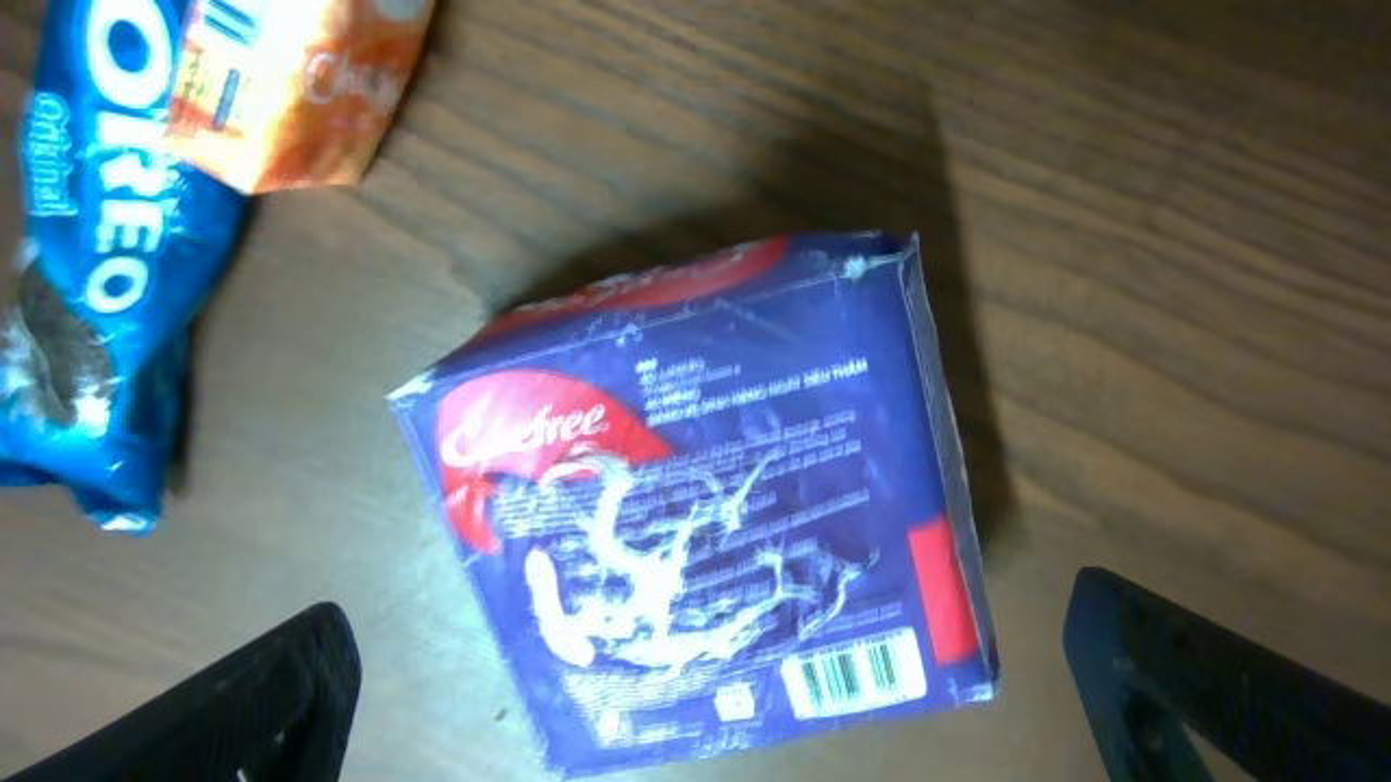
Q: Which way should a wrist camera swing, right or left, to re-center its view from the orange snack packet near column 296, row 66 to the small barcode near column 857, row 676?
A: Right.
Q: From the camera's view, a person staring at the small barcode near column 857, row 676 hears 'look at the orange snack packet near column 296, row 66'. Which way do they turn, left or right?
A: Left.
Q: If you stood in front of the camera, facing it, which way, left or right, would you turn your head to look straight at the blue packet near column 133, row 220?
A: Right.
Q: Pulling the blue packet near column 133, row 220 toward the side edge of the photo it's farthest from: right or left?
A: Right.
